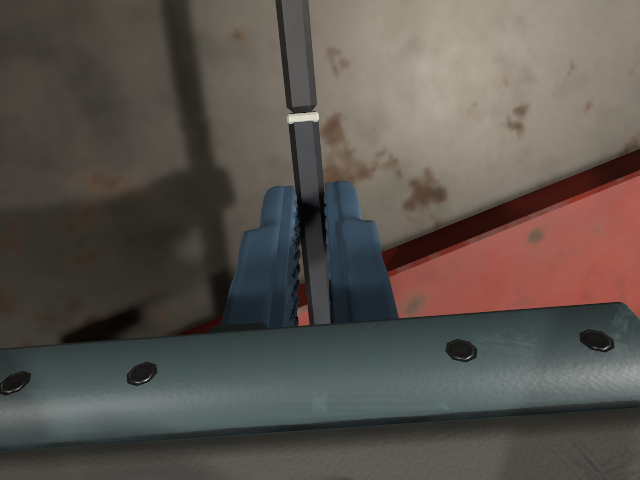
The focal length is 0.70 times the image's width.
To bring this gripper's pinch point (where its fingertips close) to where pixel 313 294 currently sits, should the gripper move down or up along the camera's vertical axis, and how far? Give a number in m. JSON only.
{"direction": "down", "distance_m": 0.032}

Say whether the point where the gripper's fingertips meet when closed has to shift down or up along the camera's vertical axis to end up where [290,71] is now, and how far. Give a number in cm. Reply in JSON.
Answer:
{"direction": "up", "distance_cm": 4.2}

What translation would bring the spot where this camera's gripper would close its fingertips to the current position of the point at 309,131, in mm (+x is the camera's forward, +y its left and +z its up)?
(-14, 1, 24)

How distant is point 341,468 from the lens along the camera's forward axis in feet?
0.181

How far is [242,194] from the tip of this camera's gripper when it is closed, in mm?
84

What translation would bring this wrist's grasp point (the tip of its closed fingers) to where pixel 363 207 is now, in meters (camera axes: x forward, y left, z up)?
(0.089, -0.027, 0.007)

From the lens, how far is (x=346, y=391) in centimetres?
6.6

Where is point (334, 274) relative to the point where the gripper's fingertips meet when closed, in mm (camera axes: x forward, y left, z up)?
(-52, -6, -20)

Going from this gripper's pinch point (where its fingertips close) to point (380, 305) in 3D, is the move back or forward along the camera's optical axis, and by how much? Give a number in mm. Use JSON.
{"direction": "back", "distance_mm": 64}

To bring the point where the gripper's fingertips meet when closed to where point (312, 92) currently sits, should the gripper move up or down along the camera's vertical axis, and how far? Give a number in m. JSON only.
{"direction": "up", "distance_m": 0.036}

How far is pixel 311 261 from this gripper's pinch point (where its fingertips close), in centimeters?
1.9

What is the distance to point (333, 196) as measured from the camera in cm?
14.8

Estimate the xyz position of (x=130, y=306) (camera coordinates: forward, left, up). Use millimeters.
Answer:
(243, 102, -36)

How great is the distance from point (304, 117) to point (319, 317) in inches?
2.87

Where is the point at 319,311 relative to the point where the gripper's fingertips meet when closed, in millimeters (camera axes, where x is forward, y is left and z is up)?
(6, -3, -38)

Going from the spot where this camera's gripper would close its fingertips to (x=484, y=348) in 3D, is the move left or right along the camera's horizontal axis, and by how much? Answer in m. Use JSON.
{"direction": "right", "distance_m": 0.028}

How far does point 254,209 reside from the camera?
0.790 feet

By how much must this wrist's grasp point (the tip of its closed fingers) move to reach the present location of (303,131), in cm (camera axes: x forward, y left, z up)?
(-1.4, 0.3, 2.4)
